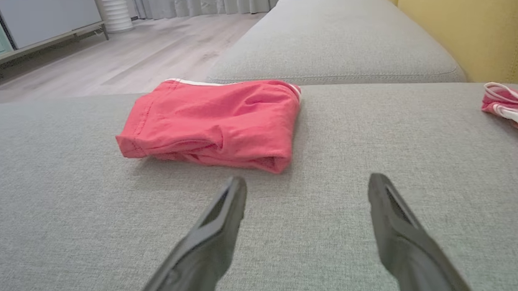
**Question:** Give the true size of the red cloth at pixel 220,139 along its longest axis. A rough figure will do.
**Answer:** Around 147 mm

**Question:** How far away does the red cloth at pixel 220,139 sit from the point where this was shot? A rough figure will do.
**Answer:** Around 233 mm

